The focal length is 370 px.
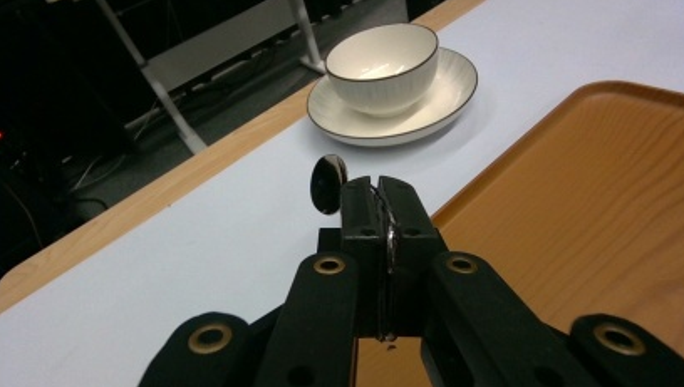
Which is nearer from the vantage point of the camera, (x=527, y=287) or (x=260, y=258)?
(x=527, y=287)

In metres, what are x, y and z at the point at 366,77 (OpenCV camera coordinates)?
(0.027, -0.130, 0.411)

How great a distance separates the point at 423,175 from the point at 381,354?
0.544 feet

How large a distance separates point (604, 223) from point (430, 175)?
13.5 centimetres

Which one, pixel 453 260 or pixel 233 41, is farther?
pixel 233 41

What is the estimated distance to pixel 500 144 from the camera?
0.34 meters

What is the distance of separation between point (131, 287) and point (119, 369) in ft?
0.25

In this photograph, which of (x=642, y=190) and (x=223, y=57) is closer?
(x=642, y=190)

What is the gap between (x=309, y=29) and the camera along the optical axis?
1.88 m

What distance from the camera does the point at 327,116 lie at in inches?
15.99

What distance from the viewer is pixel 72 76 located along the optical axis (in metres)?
1.34

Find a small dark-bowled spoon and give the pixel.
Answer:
(327, 183)

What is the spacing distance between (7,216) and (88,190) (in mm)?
593

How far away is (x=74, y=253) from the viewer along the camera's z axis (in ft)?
1.32

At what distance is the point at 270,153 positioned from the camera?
41.3 centimetres

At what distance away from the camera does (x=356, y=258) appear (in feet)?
0.28

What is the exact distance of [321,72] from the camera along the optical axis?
6.303 feet

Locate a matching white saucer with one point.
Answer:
[441,108]

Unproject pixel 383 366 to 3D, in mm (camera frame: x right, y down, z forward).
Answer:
(25, 107, 224)
